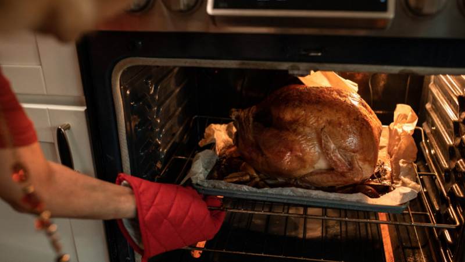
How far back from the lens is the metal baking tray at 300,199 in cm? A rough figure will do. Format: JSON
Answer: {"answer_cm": 81}
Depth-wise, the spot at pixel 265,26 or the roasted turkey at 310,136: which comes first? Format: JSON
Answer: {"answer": "spot at pixel 265,26"}
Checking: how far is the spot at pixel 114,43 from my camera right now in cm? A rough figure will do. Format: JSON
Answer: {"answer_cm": 70}
